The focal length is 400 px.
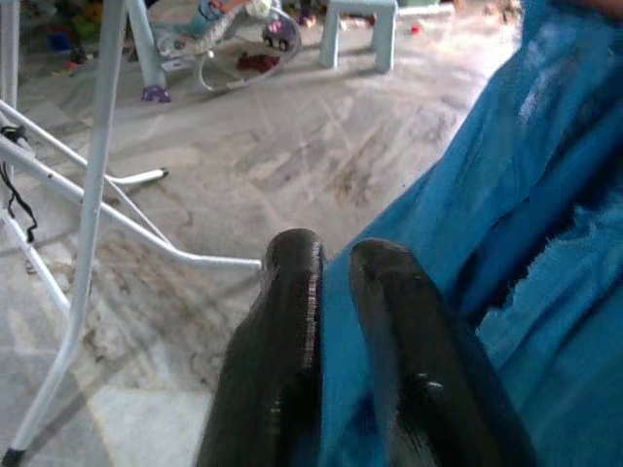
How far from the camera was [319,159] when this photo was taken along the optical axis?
1302mm

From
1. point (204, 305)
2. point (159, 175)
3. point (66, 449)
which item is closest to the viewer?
point (66, 449)

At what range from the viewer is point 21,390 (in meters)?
0.752

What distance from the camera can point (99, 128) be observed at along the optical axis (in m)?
0.540

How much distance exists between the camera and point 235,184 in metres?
1.188

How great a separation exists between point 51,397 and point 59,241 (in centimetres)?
44.4

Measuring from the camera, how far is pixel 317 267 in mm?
85

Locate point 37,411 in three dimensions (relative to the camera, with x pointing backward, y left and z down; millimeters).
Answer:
(-684, 484, 310)

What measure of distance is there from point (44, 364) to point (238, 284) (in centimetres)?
41.9

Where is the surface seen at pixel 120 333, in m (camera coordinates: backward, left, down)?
(-0.844, 0.420, 0.216)

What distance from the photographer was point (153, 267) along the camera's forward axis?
96.3 cm

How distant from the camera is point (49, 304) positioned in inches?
34.64

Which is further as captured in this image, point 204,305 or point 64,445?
point 204,305

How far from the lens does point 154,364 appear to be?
0.804 meters

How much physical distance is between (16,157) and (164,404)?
499 millimetres

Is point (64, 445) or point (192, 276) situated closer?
point (64, 445)

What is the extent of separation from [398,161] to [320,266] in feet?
4.256

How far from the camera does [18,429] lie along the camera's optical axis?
706 mm

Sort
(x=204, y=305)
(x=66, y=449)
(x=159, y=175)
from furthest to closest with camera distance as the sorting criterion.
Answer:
(x=159, y=175) → (x=204, y=305) → (x=66, y=449)

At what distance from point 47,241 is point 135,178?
0.268m

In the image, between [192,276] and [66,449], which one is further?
[192,276]

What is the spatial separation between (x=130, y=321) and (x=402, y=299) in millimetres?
916

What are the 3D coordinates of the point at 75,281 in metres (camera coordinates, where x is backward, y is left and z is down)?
(-0.653, 0.400, 0.081)
